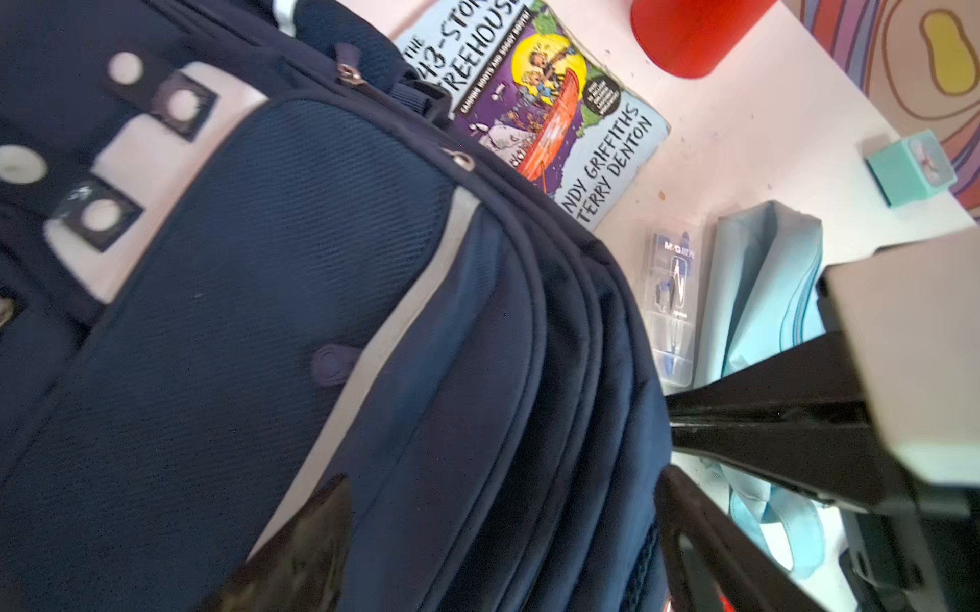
1. The navy backpack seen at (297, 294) closer than 5.3 cm to the fingertips? Return a boolean.
False
